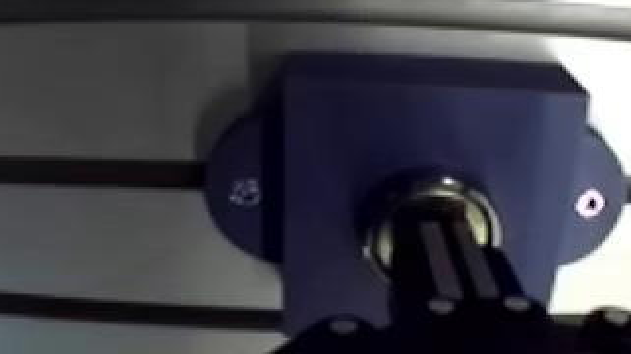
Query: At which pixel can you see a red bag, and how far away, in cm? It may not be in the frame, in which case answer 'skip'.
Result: skip
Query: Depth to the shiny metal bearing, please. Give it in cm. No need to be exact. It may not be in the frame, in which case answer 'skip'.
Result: 18
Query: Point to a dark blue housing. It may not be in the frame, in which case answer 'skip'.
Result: (327,148)
